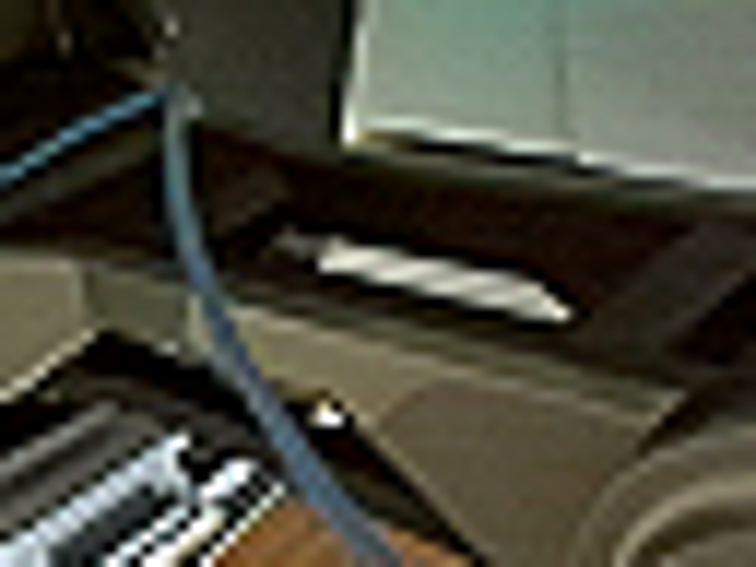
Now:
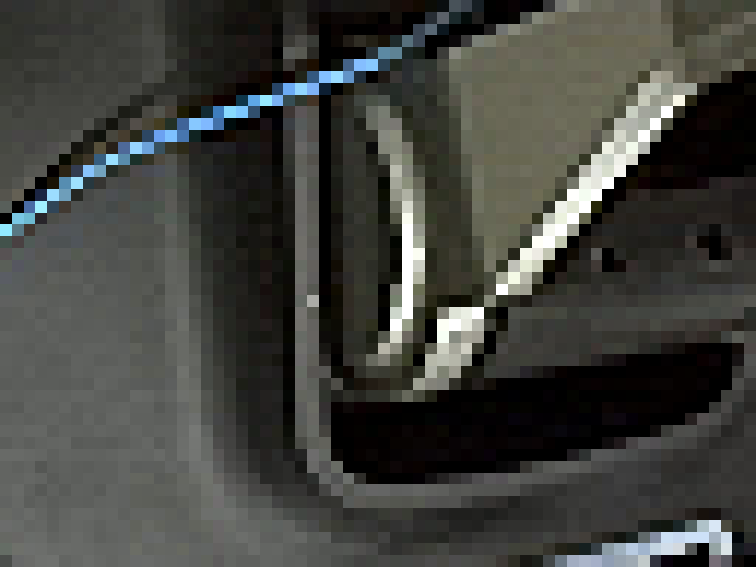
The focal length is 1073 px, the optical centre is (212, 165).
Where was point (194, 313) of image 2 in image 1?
out of view
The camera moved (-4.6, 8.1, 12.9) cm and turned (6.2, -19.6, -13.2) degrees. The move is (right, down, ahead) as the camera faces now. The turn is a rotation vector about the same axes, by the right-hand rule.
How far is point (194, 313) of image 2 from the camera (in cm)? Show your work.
In image 1: out of view, so can't triangulate
Depth by eye ≈ 39.0 cm
